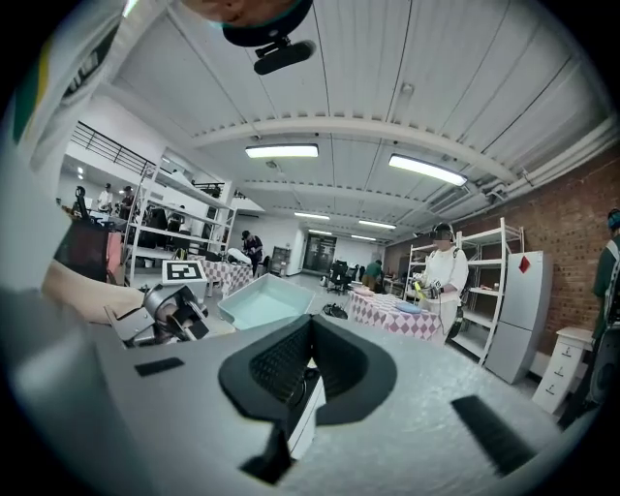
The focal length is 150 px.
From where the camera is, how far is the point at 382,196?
3419mm

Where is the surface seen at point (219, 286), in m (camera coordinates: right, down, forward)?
(-2.138, 0.979, 3.017)

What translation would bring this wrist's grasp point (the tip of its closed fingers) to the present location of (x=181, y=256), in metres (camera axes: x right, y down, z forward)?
(-1.538, 0.089, 1.300)

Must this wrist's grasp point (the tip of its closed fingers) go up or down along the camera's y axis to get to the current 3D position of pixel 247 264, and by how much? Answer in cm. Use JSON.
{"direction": "down", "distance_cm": 28.4}

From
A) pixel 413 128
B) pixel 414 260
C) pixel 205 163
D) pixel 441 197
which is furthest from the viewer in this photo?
pixel 414 260

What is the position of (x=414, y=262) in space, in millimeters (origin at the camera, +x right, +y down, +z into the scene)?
(3205, 551, 3988)

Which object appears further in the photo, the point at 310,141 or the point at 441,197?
the point at 441,197

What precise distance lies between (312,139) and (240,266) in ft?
7.59

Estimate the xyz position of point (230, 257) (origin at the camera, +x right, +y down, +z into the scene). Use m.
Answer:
(-1.252, 0.199, 2.085)

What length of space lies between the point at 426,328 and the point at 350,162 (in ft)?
9.06

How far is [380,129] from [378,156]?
0.74 m

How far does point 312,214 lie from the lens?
5298 millimetres

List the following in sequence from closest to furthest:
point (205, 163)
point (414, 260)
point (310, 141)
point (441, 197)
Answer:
1. point (310, 141)
2. point (441, 197)
3. point (205, 163)
4. point (414, 260)

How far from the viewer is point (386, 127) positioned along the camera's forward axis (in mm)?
1438

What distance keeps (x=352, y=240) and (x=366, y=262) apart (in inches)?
43.86

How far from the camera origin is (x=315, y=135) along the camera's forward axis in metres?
1.98

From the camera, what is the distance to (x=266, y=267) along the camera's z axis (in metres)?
5.98

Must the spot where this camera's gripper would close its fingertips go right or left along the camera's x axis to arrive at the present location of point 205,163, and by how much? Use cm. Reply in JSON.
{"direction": "left", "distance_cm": 279.5}

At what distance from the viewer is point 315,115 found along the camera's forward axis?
161.7 cm

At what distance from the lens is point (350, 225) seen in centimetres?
566.0

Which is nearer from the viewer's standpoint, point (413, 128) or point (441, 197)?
point (413, 128)

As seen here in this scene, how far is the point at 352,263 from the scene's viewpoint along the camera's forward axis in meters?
6.09

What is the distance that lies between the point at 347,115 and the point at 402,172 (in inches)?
61.58

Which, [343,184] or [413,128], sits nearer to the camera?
[413,128]

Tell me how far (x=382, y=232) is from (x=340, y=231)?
1712mm

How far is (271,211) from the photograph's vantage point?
567.6 cm

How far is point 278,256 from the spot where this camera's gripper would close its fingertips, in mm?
5985
